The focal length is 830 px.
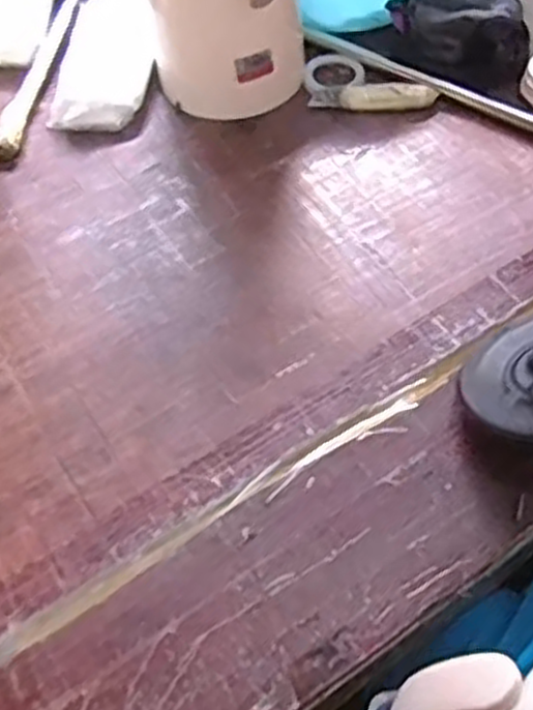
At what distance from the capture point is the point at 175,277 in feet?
2.046

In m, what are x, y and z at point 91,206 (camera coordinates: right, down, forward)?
(-0.137, -0.119, 0.672)

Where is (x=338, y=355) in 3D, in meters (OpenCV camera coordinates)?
(0.051, 0.000, 0.573)

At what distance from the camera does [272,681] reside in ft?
1.503

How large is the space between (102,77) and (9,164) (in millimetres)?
114

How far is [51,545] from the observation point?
1.681 feet

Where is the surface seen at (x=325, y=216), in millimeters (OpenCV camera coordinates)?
(47, -108, 642)

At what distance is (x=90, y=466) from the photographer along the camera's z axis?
0.539 metres

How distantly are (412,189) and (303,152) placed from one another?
0.325 ft

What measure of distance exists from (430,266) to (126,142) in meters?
0.283

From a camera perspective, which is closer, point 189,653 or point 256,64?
point 189,653

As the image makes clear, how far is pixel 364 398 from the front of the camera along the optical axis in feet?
1.808

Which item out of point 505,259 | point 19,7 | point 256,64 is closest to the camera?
point 505,259

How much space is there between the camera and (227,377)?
22.46 inches

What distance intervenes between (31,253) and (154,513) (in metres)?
0.246

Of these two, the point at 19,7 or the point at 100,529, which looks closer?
the point at 100,529

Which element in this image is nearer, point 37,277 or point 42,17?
point 37,277

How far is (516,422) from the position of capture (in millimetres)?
487

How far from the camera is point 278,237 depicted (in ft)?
2.104

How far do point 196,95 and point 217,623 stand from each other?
454 millimetres

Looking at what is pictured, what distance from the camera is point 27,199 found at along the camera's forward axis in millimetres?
682

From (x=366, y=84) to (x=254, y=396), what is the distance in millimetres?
328

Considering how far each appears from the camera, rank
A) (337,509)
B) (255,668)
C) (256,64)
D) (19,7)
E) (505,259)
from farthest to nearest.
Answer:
(19,7) → (256,64) → (505,259) → (337,509) → (255,668)
